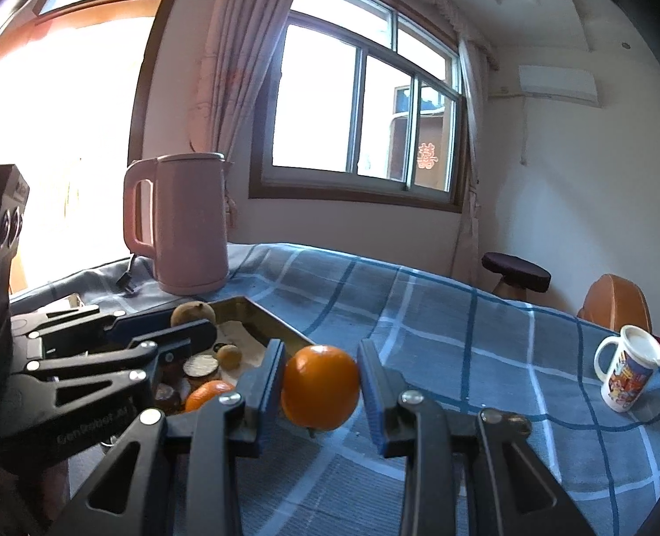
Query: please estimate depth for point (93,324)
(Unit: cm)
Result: 11.1 centimetres
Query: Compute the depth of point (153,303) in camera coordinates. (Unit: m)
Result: 0.345 metres
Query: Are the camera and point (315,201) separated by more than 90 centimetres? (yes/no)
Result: yes
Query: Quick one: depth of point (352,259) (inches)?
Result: 18.1 inches
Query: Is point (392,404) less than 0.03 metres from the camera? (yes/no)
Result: no
